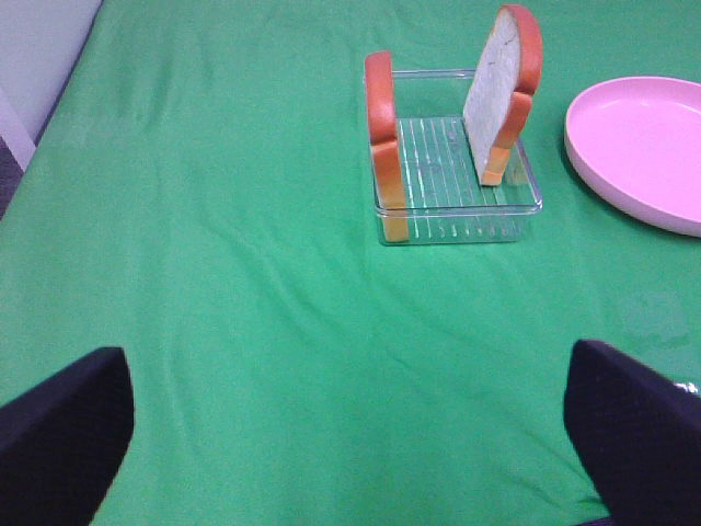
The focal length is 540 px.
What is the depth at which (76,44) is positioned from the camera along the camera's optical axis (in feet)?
2.132

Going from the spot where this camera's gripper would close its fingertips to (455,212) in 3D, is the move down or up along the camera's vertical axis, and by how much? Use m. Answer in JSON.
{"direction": "up", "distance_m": 0.053}

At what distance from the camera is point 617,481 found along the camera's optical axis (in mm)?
103

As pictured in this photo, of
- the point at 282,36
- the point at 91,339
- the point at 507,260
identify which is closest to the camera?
the point at 91,339

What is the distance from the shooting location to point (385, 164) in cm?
39.8

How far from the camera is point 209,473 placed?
343 mm

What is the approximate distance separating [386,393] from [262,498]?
103mm

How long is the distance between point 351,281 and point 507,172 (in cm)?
18.6

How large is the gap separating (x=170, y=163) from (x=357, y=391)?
11.59 inches

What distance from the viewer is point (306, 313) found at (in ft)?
1.369

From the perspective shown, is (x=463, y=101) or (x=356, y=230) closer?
(x=356, y=230)

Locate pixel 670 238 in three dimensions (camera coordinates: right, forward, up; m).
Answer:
(0.275, 0.466, 0.001)

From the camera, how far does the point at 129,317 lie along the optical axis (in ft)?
1.365

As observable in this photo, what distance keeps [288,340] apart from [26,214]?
10.67 inches

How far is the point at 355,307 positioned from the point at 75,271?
0.757ft

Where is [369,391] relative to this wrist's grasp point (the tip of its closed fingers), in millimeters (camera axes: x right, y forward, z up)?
(15, 257, -75)

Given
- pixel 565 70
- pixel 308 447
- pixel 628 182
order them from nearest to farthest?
1. pixel 308 447
2. pixel 628 182
3. pixel 565 70

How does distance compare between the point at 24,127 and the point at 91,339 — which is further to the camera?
the point at 24,127

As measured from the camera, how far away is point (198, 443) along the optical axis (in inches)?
14.00

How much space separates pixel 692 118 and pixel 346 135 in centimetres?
35.2

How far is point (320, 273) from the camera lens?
17.41 inches

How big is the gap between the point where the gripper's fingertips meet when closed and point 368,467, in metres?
0.252

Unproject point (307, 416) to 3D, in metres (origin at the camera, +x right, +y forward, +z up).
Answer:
(-0.028, 0.366, -0.120)

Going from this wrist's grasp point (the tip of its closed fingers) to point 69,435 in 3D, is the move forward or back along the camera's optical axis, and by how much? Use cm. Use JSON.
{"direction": "back", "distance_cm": 2.5}

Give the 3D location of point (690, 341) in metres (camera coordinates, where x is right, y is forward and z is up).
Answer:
(0.253, 0.403, -0.076)

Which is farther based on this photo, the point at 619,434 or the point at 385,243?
the point at 385,243

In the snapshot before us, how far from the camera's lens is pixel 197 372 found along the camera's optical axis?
387 millimetres
